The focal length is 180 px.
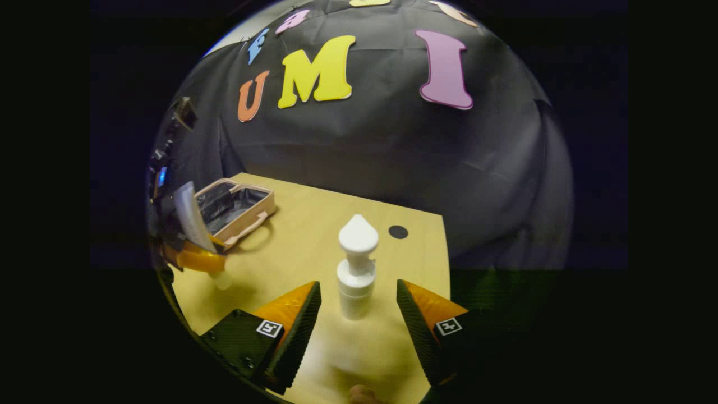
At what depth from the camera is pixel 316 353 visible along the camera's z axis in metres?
0.222

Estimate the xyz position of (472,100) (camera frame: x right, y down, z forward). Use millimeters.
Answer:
(360, -420, 373)

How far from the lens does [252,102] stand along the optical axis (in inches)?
22.16

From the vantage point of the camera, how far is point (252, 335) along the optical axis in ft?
0.197

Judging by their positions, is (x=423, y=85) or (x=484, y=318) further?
(x=423, y=85)

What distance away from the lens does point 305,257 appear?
16.12 inches

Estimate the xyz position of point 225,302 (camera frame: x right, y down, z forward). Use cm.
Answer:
(-27.5, 19.9, 27.4)

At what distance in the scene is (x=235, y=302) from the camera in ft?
0.919

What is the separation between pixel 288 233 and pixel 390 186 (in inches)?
15.49

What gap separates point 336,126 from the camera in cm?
55.9

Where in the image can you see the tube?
(189, 218)

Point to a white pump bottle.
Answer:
(357, 270)

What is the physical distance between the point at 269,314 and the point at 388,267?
33.6 cm

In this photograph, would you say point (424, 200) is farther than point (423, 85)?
Yes

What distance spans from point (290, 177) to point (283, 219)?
12.06 inches

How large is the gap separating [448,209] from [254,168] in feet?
2.921

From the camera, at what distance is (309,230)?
49.4 cm

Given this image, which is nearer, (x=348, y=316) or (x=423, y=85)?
(x=348, y=316)

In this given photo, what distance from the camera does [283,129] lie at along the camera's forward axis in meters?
0.615
